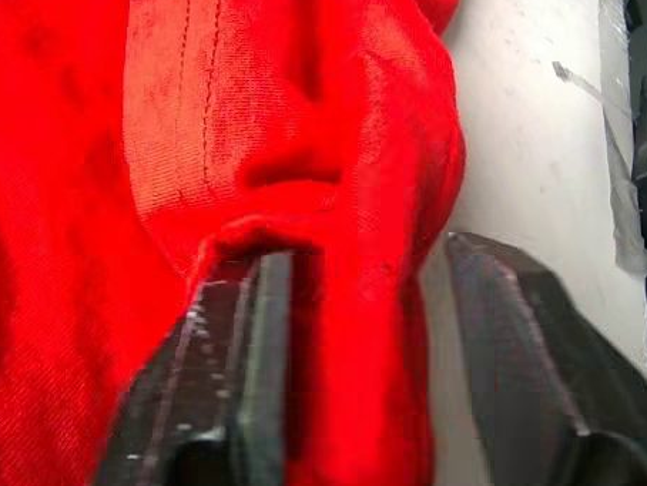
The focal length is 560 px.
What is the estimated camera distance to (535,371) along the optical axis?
66 millimetres

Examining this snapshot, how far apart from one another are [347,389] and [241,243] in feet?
0.09

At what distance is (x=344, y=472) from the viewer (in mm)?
77

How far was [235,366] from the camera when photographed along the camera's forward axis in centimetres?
6.4

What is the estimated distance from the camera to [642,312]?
7.90 inches

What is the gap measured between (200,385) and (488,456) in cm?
4.5

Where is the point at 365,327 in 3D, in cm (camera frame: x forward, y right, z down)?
(8.3, 0.6, 1.2)

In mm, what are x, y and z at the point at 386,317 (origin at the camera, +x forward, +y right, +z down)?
(84, 9, 11)

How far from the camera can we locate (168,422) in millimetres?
59

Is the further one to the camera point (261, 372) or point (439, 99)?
point (439, 99)

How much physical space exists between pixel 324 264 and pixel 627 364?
0.139 feet

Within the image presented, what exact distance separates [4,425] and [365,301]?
5.3cm

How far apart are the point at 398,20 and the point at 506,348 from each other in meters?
0.07

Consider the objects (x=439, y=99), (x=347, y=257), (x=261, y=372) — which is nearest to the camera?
(x=261, y=372)

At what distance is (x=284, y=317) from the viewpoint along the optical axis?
2.78 inches

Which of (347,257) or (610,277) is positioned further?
(610,277)

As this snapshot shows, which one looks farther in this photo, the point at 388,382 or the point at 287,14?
the point at 287,14

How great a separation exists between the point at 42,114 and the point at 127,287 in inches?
1.43

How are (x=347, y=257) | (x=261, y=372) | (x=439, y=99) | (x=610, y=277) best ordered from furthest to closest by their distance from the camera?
(x=610, y=277) > (x=439, y=99) > (x=347, y=257) > (x=261, y=372)

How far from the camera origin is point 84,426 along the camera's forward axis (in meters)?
0.08

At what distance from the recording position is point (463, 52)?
204 mm

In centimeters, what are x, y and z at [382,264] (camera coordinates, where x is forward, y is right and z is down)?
(8.6, 0.9, 0.3)

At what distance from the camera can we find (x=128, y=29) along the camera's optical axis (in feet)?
0.35
